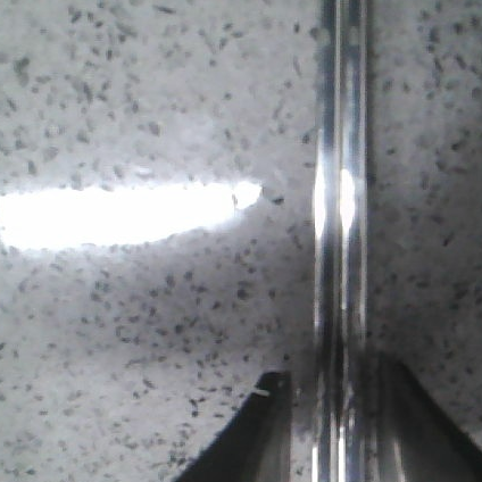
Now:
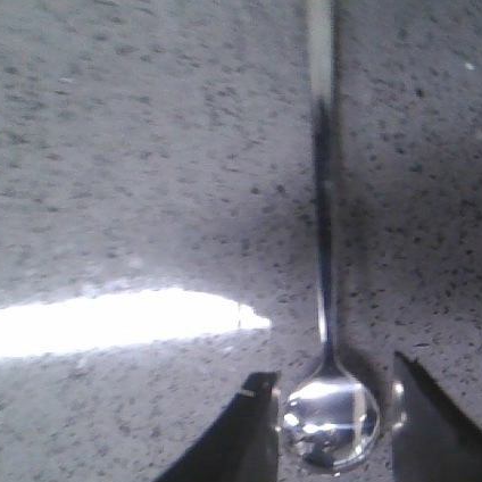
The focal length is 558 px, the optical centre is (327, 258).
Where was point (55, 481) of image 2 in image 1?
out of view
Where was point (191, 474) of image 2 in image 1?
on the gripper
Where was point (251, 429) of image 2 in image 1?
on the gripper
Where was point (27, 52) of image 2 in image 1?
out of view
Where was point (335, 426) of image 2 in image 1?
out of view
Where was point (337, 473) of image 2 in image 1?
out of view
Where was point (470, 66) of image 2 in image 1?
out of view
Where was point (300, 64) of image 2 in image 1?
out of view
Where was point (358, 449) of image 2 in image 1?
out of view
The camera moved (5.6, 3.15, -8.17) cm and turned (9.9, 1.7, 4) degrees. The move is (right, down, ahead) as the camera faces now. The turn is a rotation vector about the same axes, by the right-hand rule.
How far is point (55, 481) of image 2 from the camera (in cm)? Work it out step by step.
Match in image 1: out of view, so can't triangulate
Depth by eye ≈ 21.1 cm
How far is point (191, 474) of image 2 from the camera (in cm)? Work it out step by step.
Match in image 1: it moves with the camera, so can't triangulate
Depth by eye ≈ 7.6 cm
